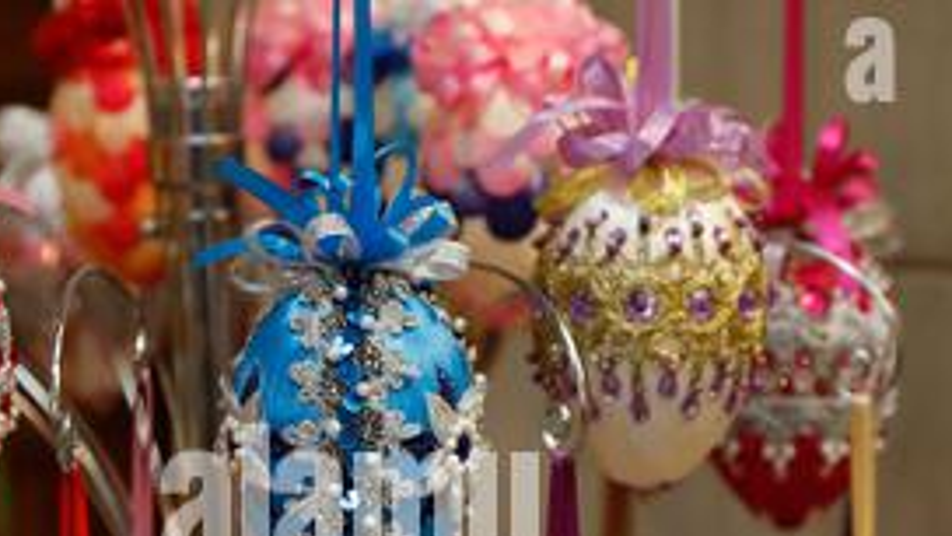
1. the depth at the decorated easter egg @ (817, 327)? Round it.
around 93 cm
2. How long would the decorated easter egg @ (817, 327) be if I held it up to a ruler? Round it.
around 10 cm
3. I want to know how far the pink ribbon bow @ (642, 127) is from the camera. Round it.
around 86 cm
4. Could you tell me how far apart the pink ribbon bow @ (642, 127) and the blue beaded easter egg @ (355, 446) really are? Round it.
around 12 cm
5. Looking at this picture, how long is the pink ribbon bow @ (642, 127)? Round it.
around 5 cm
